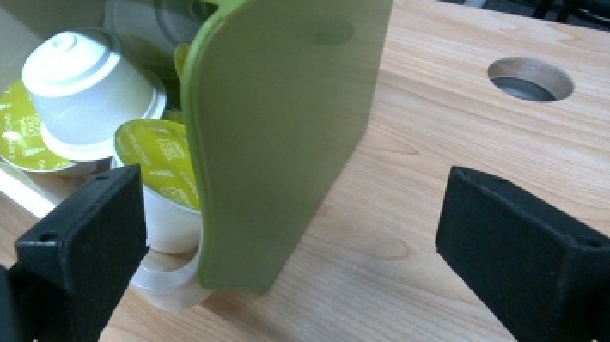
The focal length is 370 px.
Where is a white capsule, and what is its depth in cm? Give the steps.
Position in the image: (83, 93)
Edge pixels: (43, 126), (126, 59)
Size in the image = sqrt((126 - 43)^2 + (126 - 59)^2) = 107 px
Physical size ≈ 4.0 cm
Distance = focal length * physical size / size in the image = 370 * 4.0 / 107 = 13.8 cm
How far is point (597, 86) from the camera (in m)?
0.24
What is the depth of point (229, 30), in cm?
6.7
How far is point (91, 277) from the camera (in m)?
0.07
